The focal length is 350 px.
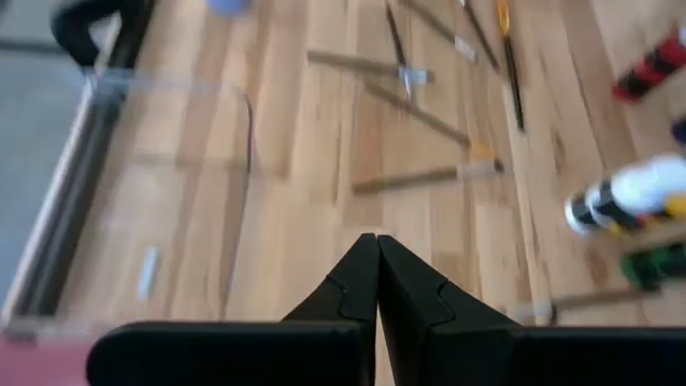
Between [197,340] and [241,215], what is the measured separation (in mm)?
302

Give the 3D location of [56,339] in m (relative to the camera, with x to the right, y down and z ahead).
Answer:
(-0.234, 0.119, 0.281)

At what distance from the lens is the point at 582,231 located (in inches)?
12.66

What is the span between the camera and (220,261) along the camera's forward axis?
309mm

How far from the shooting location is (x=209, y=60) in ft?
1.284

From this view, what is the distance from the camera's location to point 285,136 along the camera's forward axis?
0.358 meters

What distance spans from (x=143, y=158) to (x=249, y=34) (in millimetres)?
186

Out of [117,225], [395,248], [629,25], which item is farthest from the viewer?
[629,25]

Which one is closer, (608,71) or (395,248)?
(395,248)

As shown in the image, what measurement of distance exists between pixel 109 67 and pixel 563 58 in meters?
0.508

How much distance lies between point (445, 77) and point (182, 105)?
0.288m

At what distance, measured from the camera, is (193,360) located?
0.114 feet

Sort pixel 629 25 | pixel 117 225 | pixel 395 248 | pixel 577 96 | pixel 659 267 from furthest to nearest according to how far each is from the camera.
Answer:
1. pixel 629 25
2. pixel 577 96
3. pixel 117 225
4. pixel 659 267
5. pixel 395 248

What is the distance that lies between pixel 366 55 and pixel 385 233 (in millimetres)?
210

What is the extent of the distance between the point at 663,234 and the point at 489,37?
10.82 inches

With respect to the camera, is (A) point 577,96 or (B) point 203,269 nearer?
(B) point 203,269

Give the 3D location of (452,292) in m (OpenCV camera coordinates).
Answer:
(0.021, 0.020, 0.068)

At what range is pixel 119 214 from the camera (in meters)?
0.323

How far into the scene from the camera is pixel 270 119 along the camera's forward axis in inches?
14.35

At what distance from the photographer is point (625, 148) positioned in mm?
359

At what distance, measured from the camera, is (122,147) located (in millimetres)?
349

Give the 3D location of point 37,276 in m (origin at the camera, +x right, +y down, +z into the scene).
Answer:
(-0.252, 0.069, 0.285)
